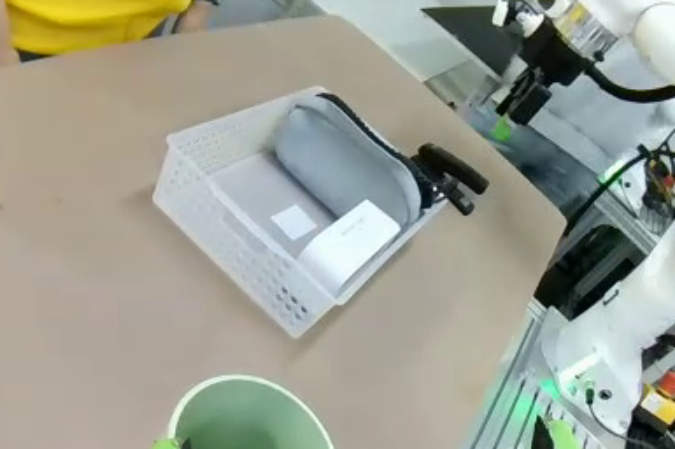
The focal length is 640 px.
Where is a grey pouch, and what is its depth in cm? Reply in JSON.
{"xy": [326, 148], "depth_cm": 70.3}
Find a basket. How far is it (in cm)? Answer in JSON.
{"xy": [237, 169], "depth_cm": 69.8}
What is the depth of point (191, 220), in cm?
57.4
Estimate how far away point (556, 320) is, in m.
1.085
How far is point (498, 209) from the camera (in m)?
0.976
